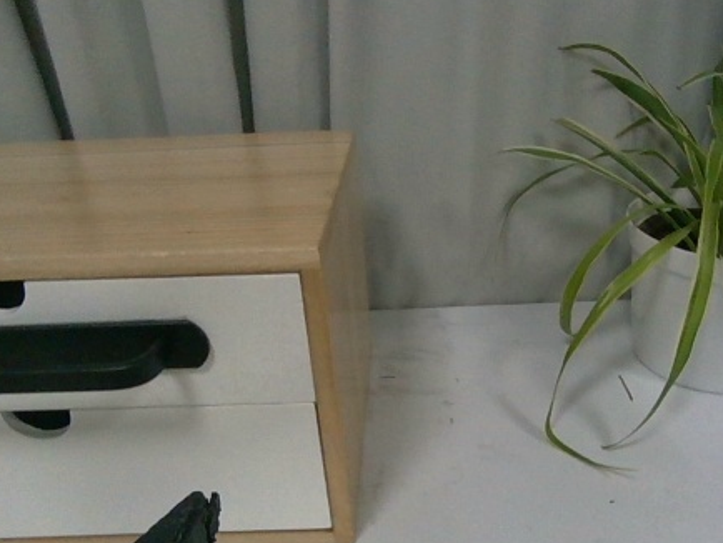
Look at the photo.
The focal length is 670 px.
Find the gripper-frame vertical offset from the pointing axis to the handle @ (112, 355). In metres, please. 0.099 metres down.
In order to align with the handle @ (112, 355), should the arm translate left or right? Left.
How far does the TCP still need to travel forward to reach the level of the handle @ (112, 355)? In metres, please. 0.206 metres.
